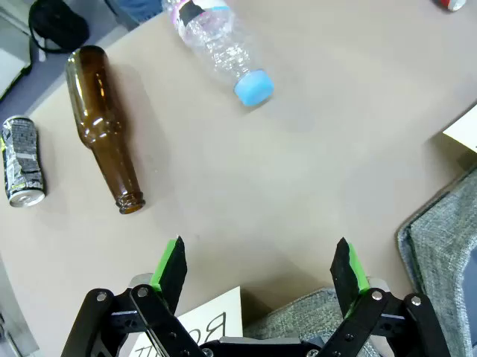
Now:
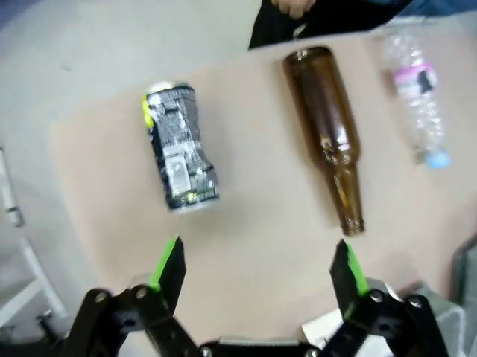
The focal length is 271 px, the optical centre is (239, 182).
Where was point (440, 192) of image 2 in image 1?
[312, 137]
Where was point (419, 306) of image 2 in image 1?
on the gripper
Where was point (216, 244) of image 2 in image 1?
[55, 237]
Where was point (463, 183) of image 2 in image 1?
[365, 114]
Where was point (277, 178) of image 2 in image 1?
[85, 170]
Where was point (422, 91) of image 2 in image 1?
[189, 23]
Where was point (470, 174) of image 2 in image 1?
[380, 98]
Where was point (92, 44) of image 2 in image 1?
hidden
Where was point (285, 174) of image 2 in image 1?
[90, 165]
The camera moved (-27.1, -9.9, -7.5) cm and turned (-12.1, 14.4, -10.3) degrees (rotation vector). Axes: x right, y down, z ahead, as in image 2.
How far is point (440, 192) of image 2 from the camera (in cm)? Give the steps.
Match in image 1: (312, 137)
Lens distortion: too large to triangulate
Depth ~ 31.1 cm
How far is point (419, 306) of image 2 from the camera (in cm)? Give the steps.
Match in image 1: it moves with the camera, so can't triangulate
Depth ~ 8.4 cm
